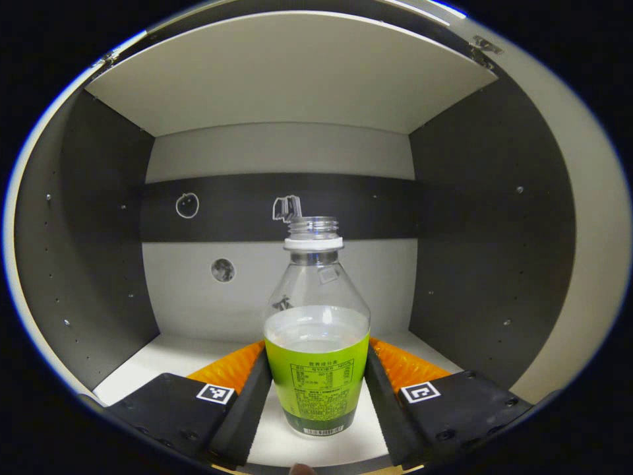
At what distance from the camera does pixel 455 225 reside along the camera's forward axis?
24.7cm

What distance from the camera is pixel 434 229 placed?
0.30m

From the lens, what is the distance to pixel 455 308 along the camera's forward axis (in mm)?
235

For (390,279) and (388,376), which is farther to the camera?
(390,279)

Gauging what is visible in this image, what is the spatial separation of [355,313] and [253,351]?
0.246 ft

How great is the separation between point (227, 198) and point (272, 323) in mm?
244

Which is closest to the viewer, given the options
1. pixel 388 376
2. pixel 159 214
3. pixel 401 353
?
pixel 388 376

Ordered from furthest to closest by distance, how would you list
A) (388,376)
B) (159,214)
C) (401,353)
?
(159,214) > (401,353) > (388,376)

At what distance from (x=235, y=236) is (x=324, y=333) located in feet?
0.78

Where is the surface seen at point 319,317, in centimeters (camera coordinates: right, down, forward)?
(0.2, 4.6, 10.0)

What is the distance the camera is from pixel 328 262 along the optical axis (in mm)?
113

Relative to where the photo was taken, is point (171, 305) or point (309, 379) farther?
point (171, 305)

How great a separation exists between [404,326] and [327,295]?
329 mm

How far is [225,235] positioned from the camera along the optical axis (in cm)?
28.8

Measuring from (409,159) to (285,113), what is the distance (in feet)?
0.78

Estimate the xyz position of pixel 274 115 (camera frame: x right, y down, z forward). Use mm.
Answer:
(-68, -226, 286)

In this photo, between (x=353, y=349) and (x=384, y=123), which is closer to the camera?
(x=353, y=349)

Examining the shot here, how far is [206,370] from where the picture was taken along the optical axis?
0.08m

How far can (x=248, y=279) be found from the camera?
0.29 meters

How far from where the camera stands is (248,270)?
11.61 inches

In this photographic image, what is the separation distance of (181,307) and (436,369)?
1.156 ft

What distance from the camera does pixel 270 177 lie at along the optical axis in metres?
0.30

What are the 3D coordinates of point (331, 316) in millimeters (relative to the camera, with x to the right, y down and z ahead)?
(8, 46, 101)
